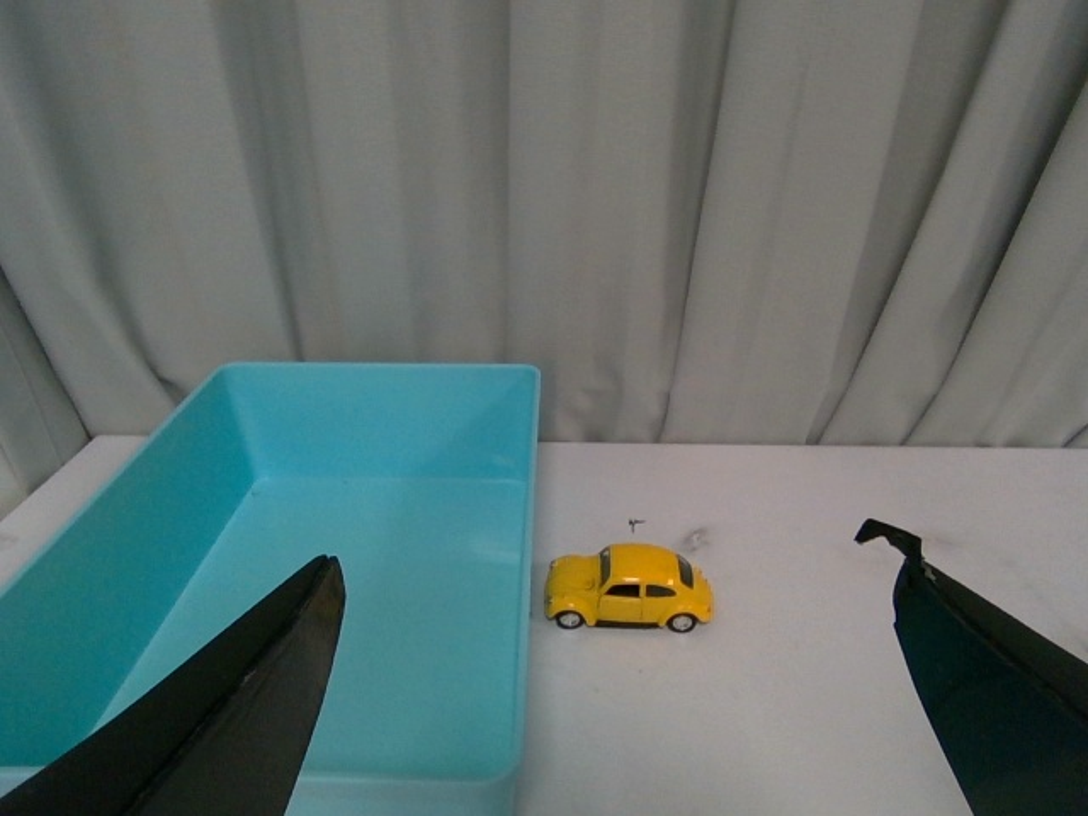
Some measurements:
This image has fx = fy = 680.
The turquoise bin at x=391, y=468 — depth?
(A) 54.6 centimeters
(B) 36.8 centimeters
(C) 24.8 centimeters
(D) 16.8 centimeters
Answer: A
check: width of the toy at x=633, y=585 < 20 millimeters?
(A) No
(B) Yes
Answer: A
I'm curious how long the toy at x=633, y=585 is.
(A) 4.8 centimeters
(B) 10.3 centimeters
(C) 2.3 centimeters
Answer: B
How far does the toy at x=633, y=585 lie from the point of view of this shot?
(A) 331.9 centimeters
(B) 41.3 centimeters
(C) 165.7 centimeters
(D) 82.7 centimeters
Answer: B
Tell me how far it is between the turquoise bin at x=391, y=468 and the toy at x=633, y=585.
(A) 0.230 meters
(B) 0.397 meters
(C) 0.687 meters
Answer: A
